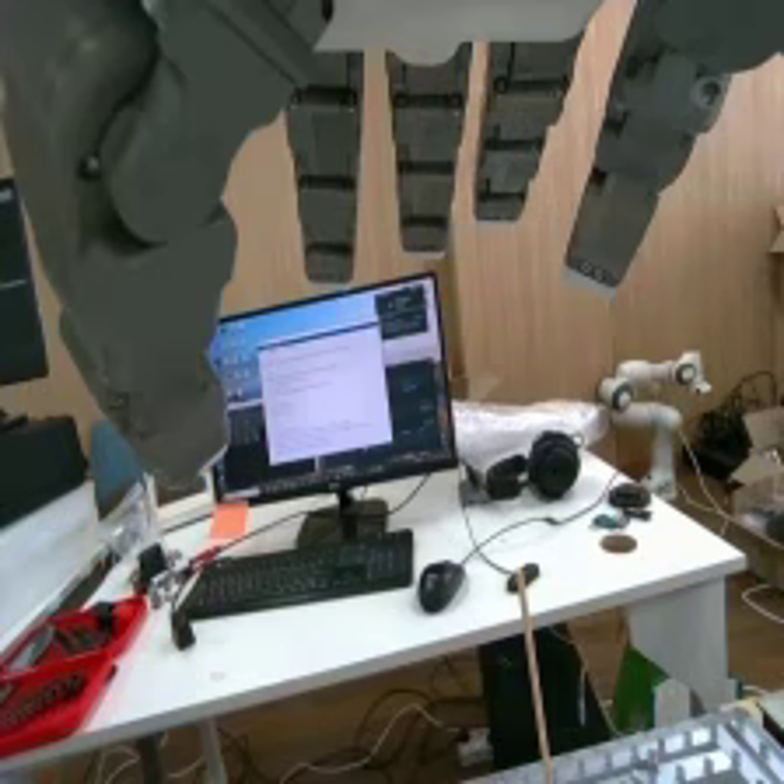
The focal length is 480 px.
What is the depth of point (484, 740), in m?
1.450
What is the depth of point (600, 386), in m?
2.648
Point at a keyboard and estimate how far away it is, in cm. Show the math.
Location: (386, 561)
Endpoints: (188, 595), (412, 557)
Size in pixels = sqrt((412 - 188)^2 + (595 - 557)^2) = 227 px
True size ≈ 43.8 cm
Distance = focal length * true size / size in pixels = 480 * 43.8 / 227 = 92.6 cm
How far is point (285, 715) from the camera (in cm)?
179.0
